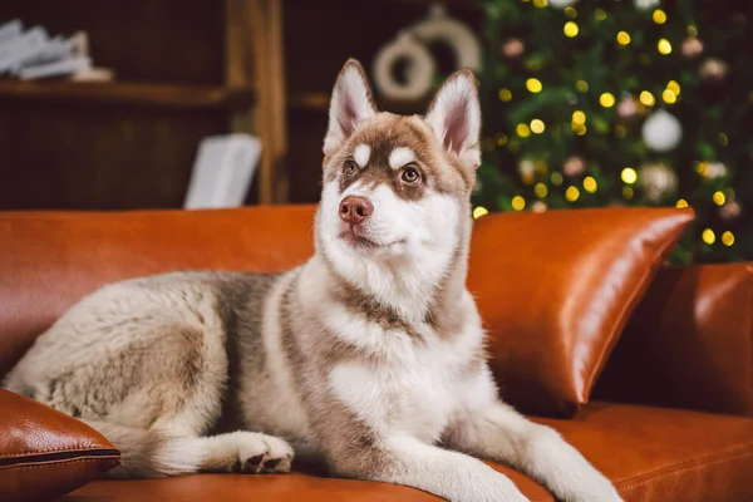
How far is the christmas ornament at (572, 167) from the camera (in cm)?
376.6
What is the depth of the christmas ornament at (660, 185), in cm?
364.6
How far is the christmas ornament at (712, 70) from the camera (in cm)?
364.5
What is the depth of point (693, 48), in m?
3.631
